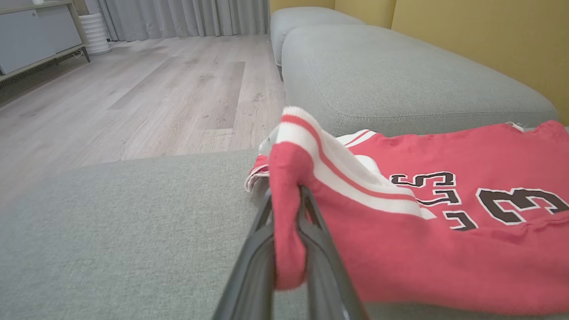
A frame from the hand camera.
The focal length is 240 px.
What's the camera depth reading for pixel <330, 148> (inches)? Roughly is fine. 5 inches
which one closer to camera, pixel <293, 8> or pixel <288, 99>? pixel <288, 99>
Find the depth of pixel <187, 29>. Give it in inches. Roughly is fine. 125 inches
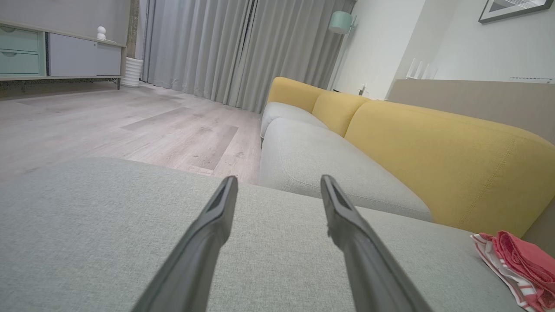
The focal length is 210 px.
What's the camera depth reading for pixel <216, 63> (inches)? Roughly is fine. 133 inches
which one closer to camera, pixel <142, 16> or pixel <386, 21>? pixel <386, 21>
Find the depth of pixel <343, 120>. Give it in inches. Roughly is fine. 69 inches
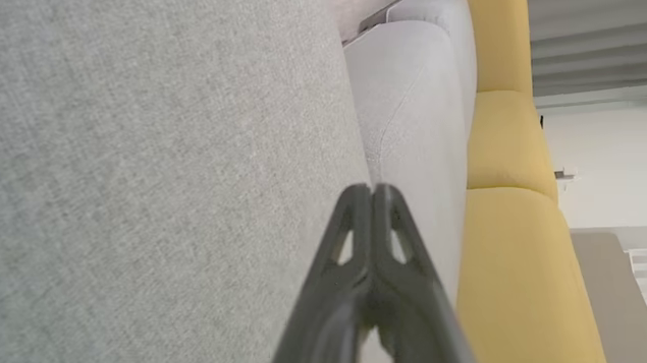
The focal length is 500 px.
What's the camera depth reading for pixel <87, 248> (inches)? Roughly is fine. 5 inches
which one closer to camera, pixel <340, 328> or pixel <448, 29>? pixel <340, 328>
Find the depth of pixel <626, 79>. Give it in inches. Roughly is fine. 132 inches
